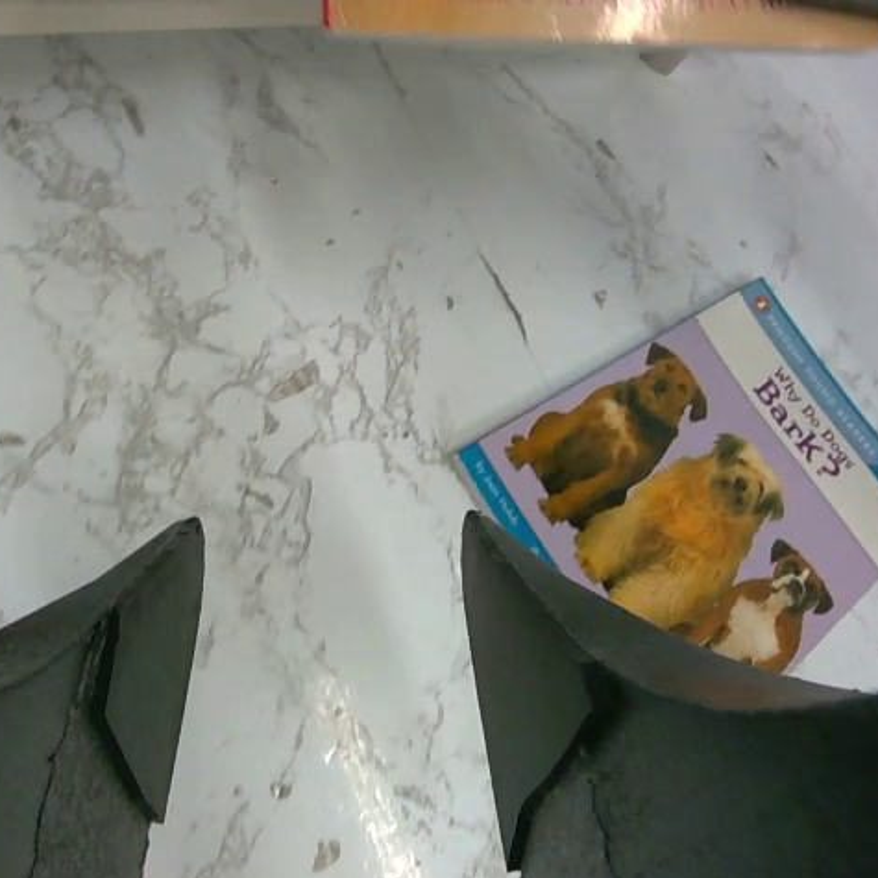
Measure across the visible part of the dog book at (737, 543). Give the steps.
True span ≈ 15.2 cm
Edges: (605, 368), (814, 645)
Span in the image = √((814 - 605)² + (645 - 368)²) = 347 px
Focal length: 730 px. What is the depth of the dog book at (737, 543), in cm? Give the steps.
Distance from the camera = focal length × true span / span in the image = 730 × 15.2 / 347 = 32.0 cm
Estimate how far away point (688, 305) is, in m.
0.375
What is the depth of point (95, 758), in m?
0.083
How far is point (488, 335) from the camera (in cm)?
32.7
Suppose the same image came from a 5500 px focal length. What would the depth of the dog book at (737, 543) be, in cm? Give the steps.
Distance from the camera = focal length × true span / span in the image = 5500 × 15.2 / 347 = 240.9 cm
